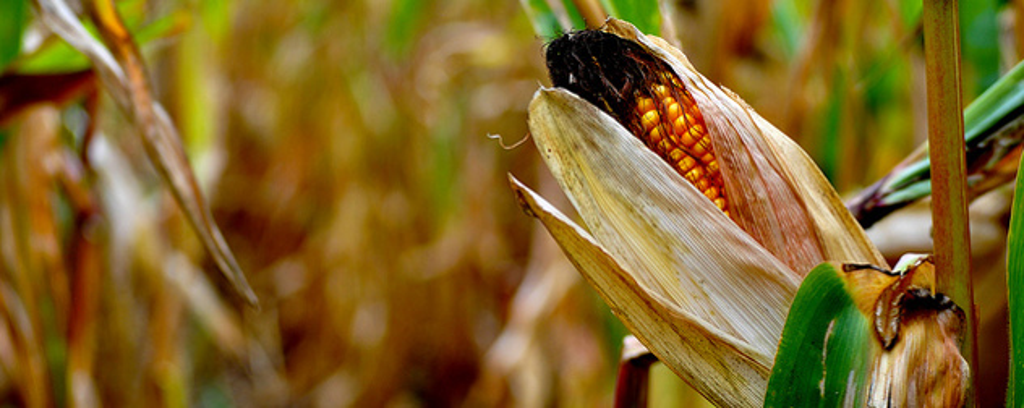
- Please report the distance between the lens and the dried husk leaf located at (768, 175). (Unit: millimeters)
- The dried husk leaf located at (768, 175) sits about 463 millimeters away.
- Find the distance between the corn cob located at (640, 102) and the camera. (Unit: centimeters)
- 46 centimeters or so.
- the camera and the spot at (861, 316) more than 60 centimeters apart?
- No
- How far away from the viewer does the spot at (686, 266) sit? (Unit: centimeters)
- Maybe 46 centimeters.
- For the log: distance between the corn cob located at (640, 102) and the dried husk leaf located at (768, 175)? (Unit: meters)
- Close to 0.06 meters.
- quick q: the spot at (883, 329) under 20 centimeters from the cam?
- No
